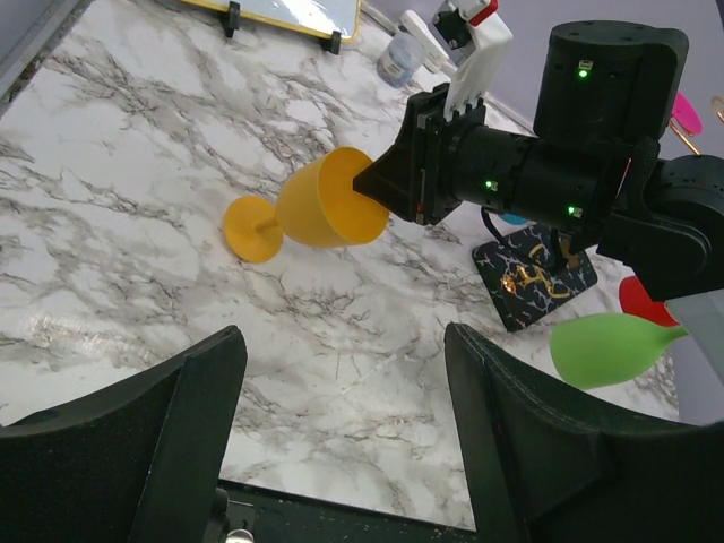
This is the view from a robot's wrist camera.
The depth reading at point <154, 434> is 8.4 centimeters.
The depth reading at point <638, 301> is 59.2 centimeters.
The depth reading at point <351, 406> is 49.7 centimeters.
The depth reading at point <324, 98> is 62.1 centimeters.
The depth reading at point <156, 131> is 48.2 centimeters.
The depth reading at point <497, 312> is 66.2 centimeters.
